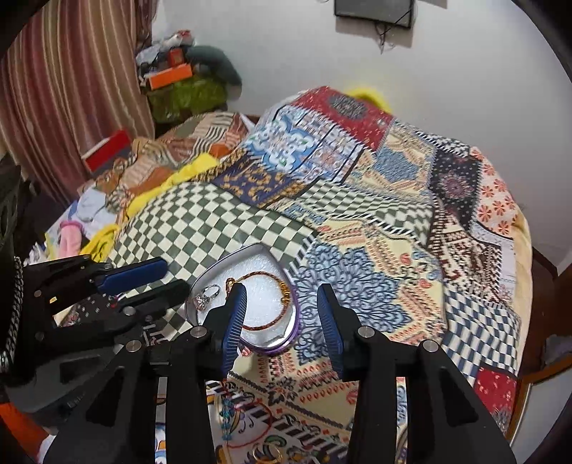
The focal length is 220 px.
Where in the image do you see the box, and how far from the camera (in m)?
(290, 332), 0.164 m

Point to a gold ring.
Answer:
(266, 453)

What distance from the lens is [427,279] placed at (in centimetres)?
20.1

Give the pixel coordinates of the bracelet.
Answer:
(266,274)

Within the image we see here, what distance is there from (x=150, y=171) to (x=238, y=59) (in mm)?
1133

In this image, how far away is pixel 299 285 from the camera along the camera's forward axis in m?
0.218

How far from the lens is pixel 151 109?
128.2 cm

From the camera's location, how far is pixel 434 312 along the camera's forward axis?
16.4 cm

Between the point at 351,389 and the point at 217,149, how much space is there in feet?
2.832

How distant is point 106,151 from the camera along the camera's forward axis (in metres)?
0.805

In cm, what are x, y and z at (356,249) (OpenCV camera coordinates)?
(8.6, 1.5, 23.5)

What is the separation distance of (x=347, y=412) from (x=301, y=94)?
26.36 inches

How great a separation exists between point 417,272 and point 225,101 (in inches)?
69.99

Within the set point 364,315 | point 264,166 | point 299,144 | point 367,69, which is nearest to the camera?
point 364,315

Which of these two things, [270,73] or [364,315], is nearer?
[364,315]

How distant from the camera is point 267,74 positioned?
3.869 feet

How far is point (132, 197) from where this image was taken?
1.884 ft

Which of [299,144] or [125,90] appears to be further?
[125,90]

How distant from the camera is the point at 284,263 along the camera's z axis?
230 millimetres

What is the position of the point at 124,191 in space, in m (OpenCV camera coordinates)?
(-0.527, -0.151, 0.610)
